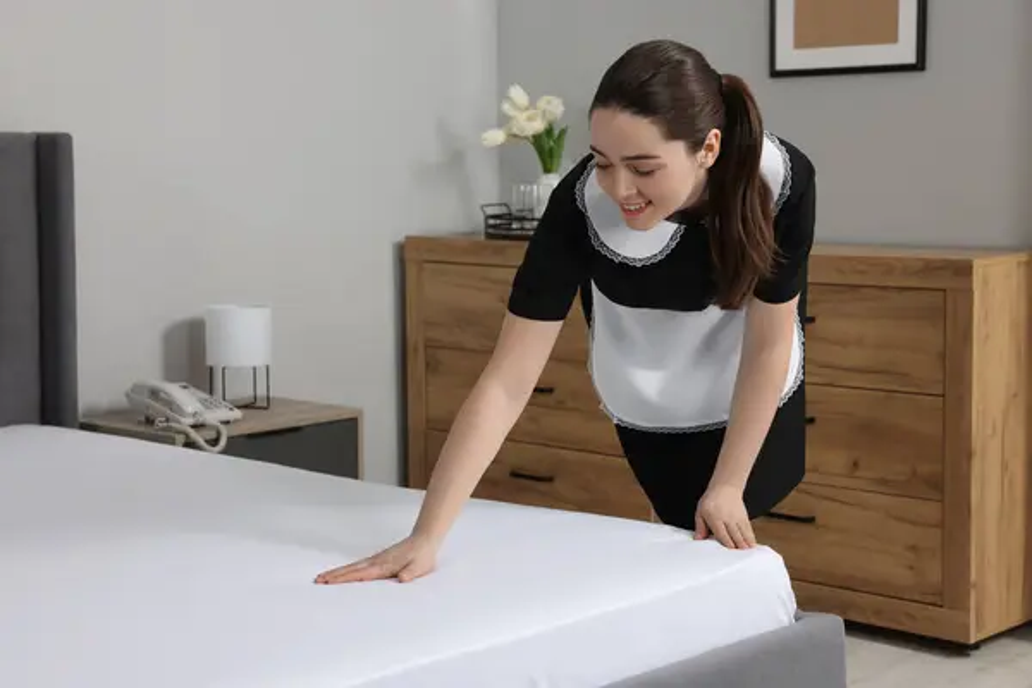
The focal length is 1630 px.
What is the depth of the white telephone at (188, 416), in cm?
371.1
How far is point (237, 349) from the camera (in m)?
3.90
